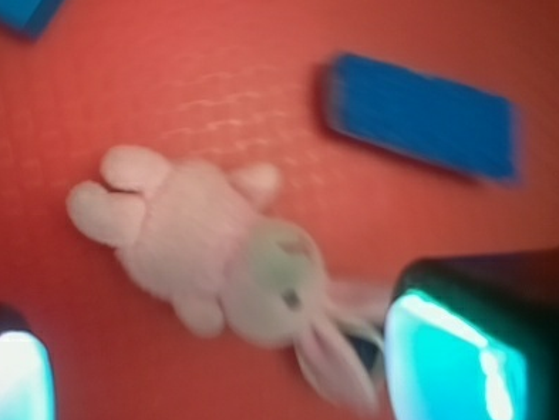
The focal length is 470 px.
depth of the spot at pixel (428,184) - 17.7cm
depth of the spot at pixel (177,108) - 15.3cm
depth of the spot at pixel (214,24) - 15.5cm
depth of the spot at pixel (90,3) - 14.4cm
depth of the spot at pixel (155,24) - 15.0cm
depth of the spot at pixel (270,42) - 16.0cm
